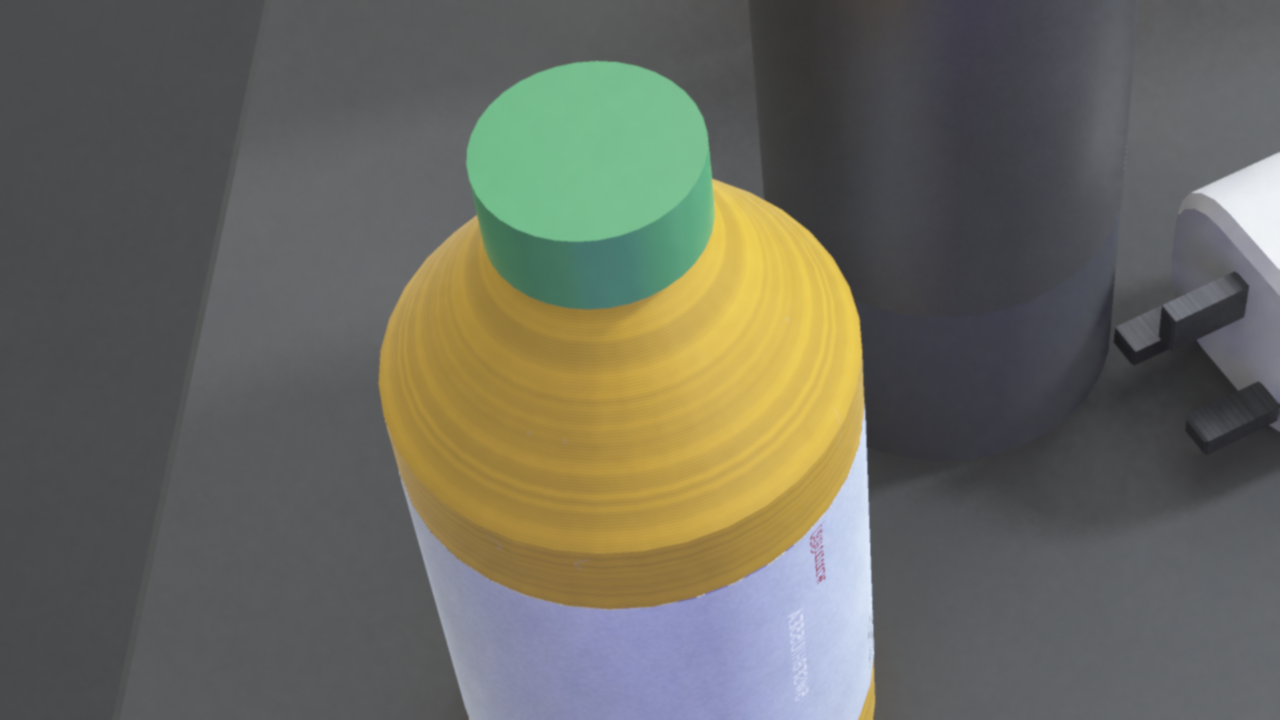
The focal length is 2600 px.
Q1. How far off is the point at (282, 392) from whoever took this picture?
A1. 47.2 centimeters

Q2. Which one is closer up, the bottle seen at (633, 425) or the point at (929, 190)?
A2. the bottle seen at (633, 425)

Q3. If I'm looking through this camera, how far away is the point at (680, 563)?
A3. 33.6 centimeters

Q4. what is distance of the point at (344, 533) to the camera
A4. 45.2 centimeters

